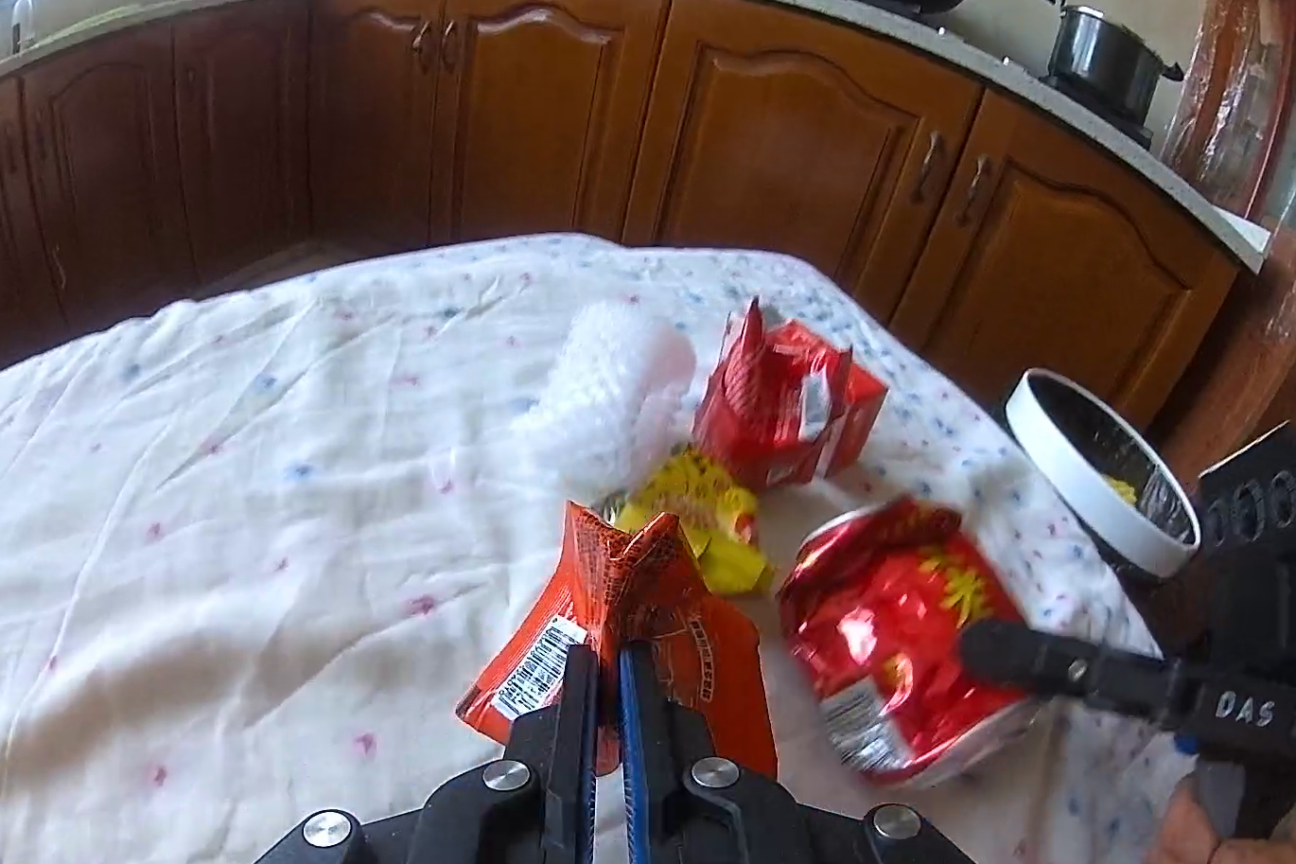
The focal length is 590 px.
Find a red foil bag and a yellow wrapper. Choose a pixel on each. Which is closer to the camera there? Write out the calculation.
Red foil bag: at (892, 621), depth ≈ 18.9 cm
Yellow wrapper: at (703, 518), depth ≈ 21.2 cm
Depths: 18.9 < 21.2
Answer: red foil bag
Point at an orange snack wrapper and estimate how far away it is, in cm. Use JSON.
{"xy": [646, 611], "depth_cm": 13.3}
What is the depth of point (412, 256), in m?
0.400
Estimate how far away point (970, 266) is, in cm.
64.5
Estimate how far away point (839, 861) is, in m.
0.063
